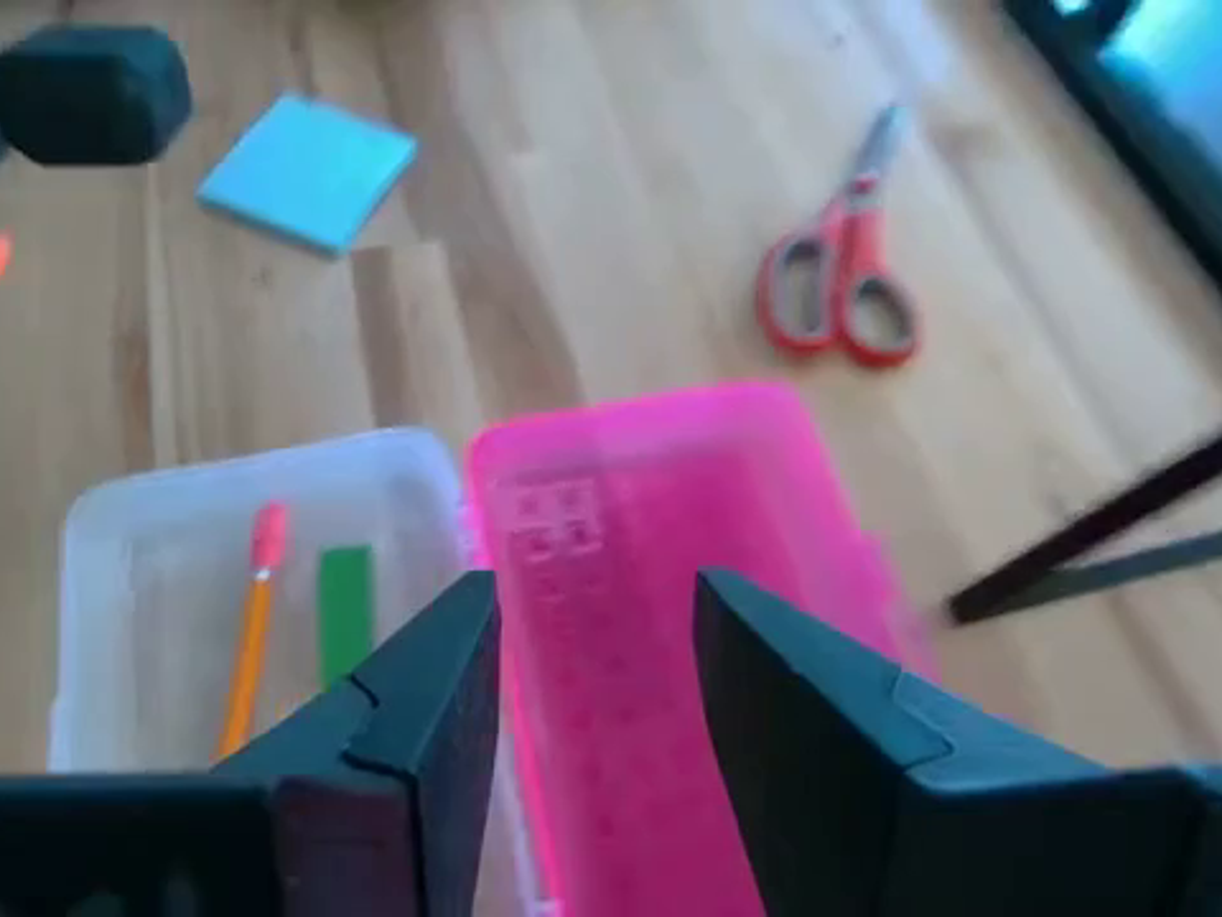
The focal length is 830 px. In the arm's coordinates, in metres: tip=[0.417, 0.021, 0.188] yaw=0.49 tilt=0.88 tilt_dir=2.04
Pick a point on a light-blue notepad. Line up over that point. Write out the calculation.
Light-blue notepad: at (301, 179)
Going straight down, the gripper lands at: (538, 799)
Gap right in the image: about -0.114 m
Gap up in the image: about 0.273 m
Image right, in the arm's axes = (cos(yaw), sin(yaw)) = (cos(0.49), sin(0.49)) = (0.882, 0.471)
Image up, in the arm's axes = (-sin(yaw), cos(yaw)) = (-0.471, 0.882)
Move = gap right * image right + gap up * image up = -0.114 * (0.882, 0.471) + 0.273 * (-0.471, 0.882) = (-0.229, 0.187) m
New position = tip + move = (0.417, 0.021) + (-0.229, 0.187) = (0.188, 0.208) m
Distance to move = sqrt((-0.229)^2 + 0.187^2) = 0.296 m
Lined up before the move (within 0.02 m)? 0.296 >= 0.02, so no
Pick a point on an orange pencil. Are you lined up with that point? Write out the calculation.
Orange pencil: at (268, 548)
Going straight down, the gripper lands at: (538, 799)
Gap right in the image: about -0.100 m
Gap up in the image: about 0.085 m
Image right, in the arm's axes = (cos(yaw), sin(yaw)) = (cos(0.49), sin(0.49)) = (0.882, 0.471)
Image up, in the arm's axes = (-sin(yaw), cos(yaw)) = (-0.471, 0.882)
Move = gap right * image right + gap up * image up = -0.100 * (0.882, 0.471) + 0.085 * (-0.471, 0.882) = (-0.128, 0.028) m
New position = tip + move = (0.417, 0.021) + (-0.128, 0.028) = (0.289, 0.049) m
Distance to move = sqrt((-0.128)^2 + 0.028^2) = 0.131 m
Lined up (within 0.02 m)? 0.131 >= 0.02, so no
